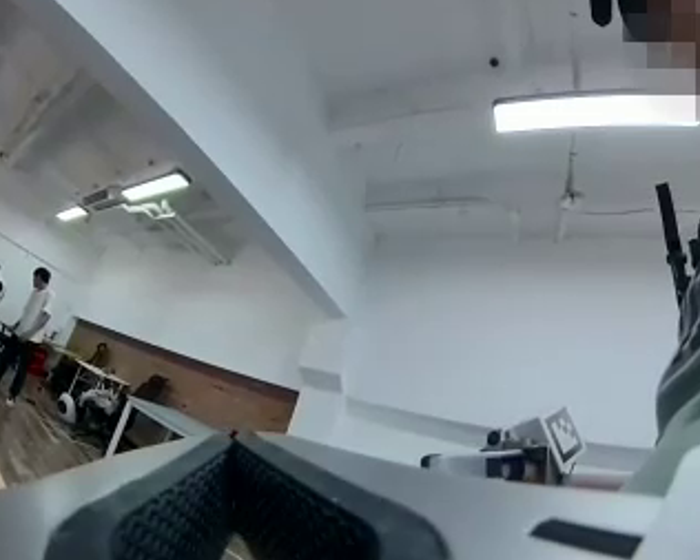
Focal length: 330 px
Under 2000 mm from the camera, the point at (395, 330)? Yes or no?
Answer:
no
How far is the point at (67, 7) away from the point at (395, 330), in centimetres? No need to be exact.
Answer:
303 cm
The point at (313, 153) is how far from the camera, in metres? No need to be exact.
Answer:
Somewhere near 2.40 m.
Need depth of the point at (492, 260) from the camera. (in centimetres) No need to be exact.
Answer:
Looks like 301 cm.
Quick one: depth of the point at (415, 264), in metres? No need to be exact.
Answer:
Depth: 3.22 m.
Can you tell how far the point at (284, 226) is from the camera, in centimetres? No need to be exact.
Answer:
Estimated at 206 cm.
